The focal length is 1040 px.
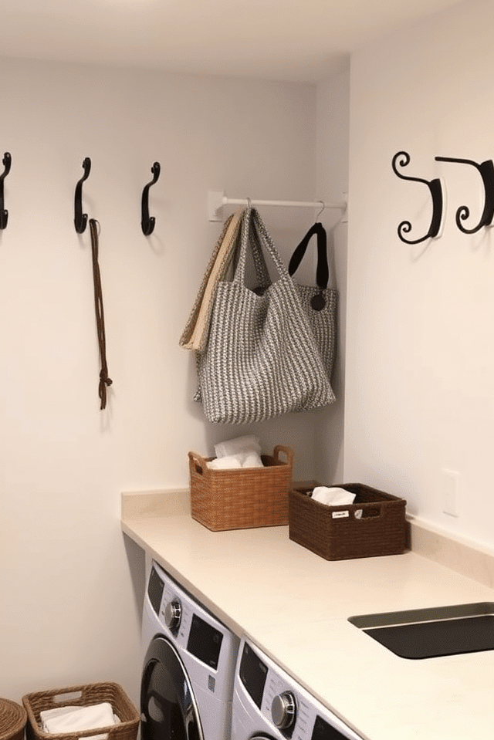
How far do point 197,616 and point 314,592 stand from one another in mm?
277

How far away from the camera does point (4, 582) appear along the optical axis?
9.86 ft

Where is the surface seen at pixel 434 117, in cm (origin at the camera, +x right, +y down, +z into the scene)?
(44, -59, 250)

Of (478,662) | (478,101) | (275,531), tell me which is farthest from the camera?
(275,531)

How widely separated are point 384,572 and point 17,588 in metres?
1.17

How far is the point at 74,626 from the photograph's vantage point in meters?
3.09

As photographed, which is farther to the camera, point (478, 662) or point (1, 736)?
point (1, 736)

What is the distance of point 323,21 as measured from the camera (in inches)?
101

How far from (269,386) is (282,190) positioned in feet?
2.15

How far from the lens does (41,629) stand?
10.0 ft

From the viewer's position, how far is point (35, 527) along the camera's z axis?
303 centimetres

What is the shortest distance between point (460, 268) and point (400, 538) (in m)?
0.69

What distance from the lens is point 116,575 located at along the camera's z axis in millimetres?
3129

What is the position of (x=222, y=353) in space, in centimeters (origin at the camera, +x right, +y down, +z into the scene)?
(-7, -5, 298)

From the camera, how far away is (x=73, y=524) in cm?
307

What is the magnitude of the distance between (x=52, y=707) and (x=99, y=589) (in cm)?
36

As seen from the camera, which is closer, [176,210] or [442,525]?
[442,525]

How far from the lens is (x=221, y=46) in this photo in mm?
2826

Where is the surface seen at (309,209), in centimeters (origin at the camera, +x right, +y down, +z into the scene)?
(19, -49, 324)

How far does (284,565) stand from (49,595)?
0.89 meters

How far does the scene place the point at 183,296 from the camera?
316 centimetres

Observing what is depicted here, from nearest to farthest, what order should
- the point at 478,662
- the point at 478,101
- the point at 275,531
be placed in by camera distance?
1. the point at 478,662
2. the point at 478,101
3. the point at 275,531
